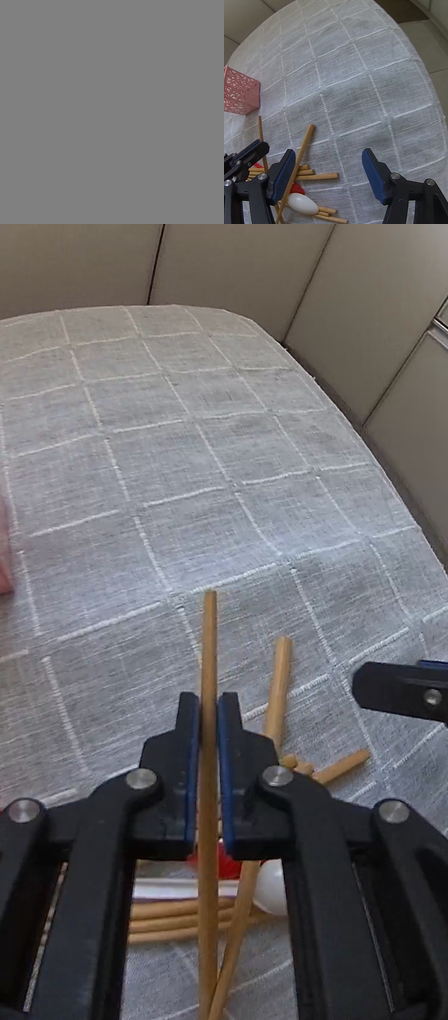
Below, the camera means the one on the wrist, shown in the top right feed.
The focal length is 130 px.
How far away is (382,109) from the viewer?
0.492 feet

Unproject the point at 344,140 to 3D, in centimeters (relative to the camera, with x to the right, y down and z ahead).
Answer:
(1.1, 3.6, 16.0)

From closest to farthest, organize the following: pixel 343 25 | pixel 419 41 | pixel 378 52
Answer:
pixel 378 52, pixel 343 25, pixel 419 41

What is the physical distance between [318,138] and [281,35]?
27.0 cm

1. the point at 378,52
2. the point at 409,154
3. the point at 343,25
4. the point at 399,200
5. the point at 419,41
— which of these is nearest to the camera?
the point at 399,200

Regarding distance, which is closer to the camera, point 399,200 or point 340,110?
point 399,200

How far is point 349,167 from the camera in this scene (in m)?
0.152

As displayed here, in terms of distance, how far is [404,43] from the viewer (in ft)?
0.516

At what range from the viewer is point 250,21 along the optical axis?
0.532m

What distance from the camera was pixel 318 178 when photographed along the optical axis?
0.159 m

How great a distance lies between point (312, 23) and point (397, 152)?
28.5 cm

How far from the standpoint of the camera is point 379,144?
14.5 cm

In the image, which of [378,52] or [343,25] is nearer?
[378,52]

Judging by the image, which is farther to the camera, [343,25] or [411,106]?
[343,25]

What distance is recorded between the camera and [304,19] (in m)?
0.242

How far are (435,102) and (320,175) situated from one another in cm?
18.2

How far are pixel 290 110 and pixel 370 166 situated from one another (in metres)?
0.157

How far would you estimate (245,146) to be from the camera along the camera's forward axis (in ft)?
0.749

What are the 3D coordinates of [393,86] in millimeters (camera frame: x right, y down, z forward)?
(73, -33, 150)

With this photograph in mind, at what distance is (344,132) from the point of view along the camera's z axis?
162 millimetres

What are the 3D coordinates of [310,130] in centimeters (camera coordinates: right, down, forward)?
(-3.5, 2.5, 17.6)

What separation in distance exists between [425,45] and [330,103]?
22.78 inches

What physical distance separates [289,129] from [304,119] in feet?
0.101
